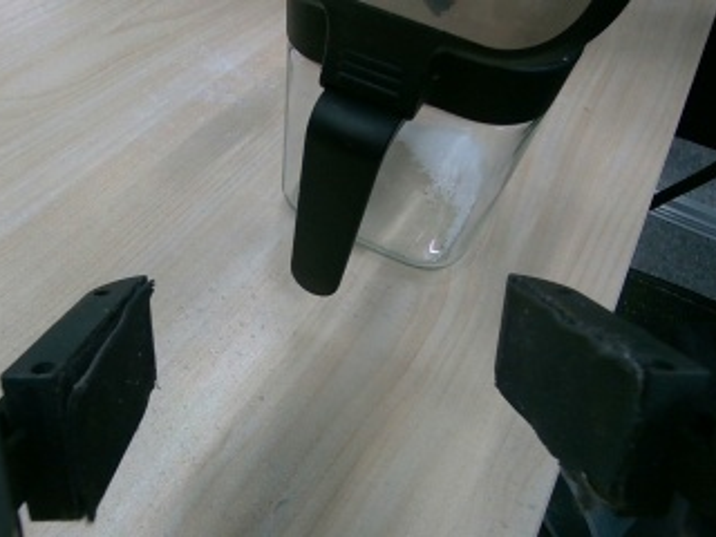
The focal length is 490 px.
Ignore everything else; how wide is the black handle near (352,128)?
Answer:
0.7 in.
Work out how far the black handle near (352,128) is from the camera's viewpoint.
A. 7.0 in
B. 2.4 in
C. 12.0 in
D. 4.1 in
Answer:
D
